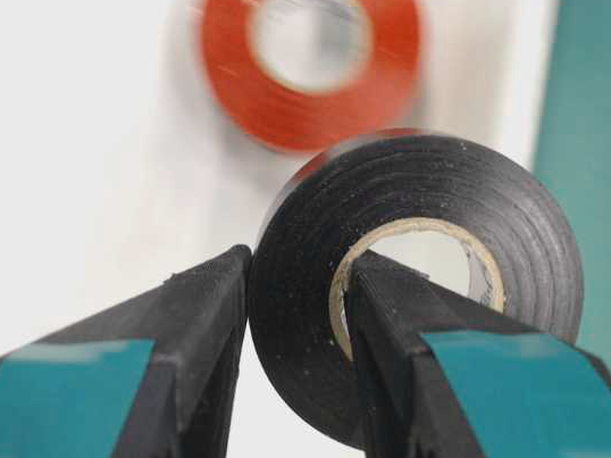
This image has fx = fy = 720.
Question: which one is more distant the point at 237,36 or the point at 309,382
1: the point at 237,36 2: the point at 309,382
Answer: 1

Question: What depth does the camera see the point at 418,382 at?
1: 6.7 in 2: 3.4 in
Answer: 2

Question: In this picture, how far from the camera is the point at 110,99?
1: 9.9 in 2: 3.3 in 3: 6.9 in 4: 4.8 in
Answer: 1

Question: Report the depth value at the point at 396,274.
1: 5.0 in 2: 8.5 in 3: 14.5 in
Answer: 1

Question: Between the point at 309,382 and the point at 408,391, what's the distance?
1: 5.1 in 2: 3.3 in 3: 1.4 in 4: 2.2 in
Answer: 4

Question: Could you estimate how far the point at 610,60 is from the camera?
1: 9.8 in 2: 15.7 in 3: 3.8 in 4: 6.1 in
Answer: 1

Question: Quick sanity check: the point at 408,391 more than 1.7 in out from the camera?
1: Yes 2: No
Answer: 1

